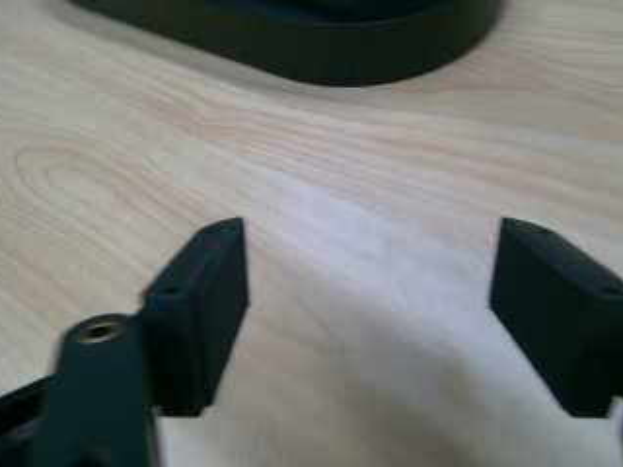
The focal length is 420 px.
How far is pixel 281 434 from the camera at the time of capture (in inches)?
4.65

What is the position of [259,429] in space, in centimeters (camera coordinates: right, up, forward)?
(-1.4, -5.5, 12.0)

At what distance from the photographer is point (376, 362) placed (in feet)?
0.407

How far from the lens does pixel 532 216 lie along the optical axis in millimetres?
141

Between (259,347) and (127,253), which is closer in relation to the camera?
(259,347)

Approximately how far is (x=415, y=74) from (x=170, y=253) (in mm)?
127

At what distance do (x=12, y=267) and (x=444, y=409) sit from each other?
0.522 feet

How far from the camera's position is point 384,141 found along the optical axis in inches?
6.65

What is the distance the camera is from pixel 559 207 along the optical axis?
5.57 inches

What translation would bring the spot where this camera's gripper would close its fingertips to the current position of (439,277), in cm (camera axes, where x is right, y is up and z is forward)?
(2.6, -0.8, 2.3)

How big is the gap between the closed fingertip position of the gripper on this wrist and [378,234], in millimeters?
37

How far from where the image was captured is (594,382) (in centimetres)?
6.9

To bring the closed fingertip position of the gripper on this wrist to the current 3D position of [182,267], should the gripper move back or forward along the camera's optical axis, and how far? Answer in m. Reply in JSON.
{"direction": "back", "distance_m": 0.034}

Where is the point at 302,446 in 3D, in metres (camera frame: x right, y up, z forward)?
(-0.002, -0.058, 0.116)

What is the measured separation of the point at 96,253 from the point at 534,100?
182 mm

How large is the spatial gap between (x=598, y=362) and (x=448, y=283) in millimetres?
67

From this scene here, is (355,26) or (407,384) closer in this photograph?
(407,384)

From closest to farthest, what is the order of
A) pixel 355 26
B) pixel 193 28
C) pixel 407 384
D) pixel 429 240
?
pixel 407 384 < pixel 429 240 < pixel 355 26 < pixel 193 28

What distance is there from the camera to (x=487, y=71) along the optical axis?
0.594 feet

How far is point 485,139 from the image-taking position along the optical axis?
0.162 metres

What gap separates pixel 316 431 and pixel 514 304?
0.065 metres

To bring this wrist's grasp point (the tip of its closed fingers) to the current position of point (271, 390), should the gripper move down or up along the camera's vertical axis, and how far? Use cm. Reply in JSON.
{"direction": "down", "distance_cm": 3.9}

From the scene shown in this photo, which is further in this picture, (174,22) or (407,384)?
(174,22)

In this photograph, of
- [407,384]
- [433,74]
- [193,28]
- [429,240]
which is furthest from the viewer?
[193,28]

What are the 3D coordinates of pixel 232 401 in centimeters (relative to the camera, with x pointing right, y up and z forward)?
(-2.3, -4.9, 12.5)

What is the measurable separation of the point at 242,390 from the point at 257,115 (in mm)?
115

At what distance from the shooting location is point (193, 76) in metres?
0.207
